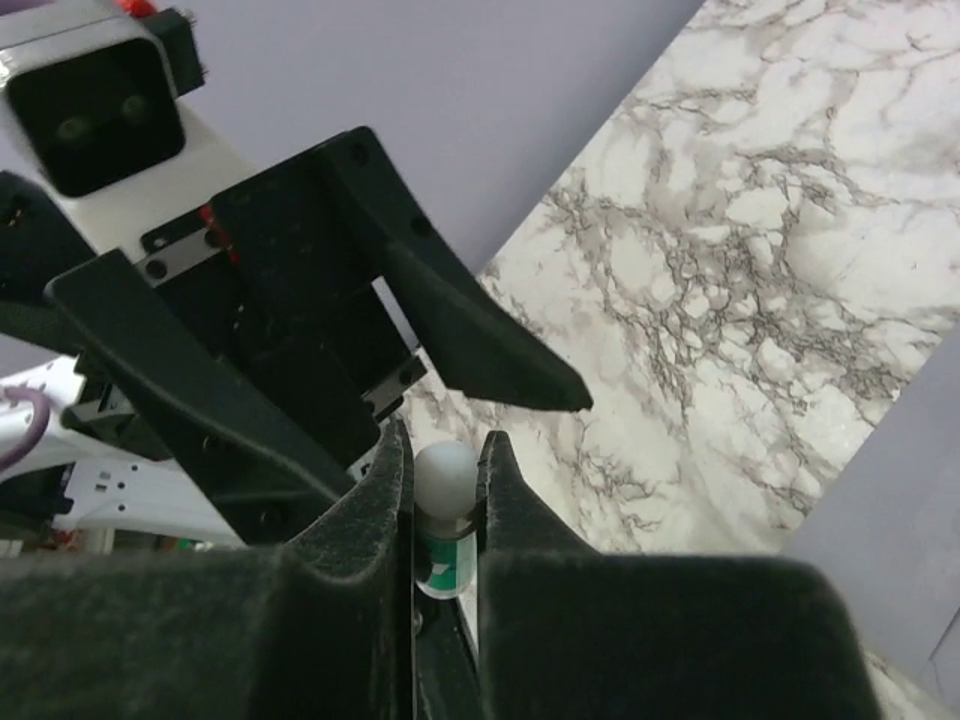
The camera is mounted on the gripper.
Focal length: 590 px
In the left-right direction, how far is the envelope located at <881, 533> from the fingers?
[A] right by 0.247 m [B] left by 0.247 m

[A]

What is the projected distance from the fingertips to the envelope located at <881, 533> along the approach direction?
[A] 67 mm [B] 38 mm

[A]

